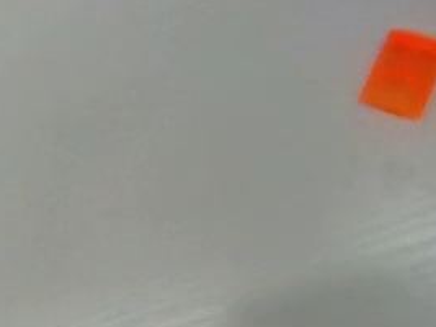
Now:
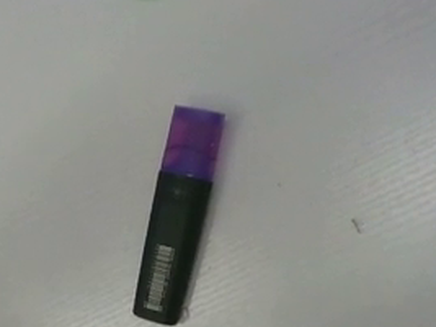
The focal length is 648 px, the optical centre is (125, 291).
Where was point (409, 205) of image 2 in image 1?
out of view
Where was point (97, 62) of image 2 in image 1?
[252, 307]
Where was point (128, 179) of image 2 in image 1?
out of view
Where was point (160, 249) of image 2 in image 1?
out of view
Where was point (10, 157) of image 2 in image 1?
out of view
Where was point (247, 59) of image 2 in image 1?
out of view
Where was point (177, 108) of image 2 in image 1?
out of view
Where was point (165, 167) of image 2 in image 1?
out of view
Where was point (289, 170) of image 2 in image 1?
out of view
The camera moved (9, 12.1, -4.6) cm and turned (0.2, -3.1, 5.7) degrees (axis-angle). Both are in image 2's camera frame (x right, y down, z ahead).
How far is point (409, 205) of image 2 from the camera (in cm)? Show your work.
Match in image 1: out of view, so can't triangulate
Estimated depth ≈ 28.2 cm
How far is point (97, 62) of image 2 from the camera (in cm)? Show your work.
Match in image 1: (252, 307)
Lens distortion: small
Corrected for the turn = (252, 307) rotated by (-0.2, 3.1, -5.7) degrees = (290, 295)
Parallax in y = 295 - 62 = 233 px
Pixels from centre = 295 - 291 = 4 px
Depth = (focal length × move down - pixels from centre × move ahead) / parallax = (648 × 12.1 - 4 × (-4.6)) / 233 = (7840.8 - (-18.4)) / 233 = 7859.2 / 233 = 33.7 cm
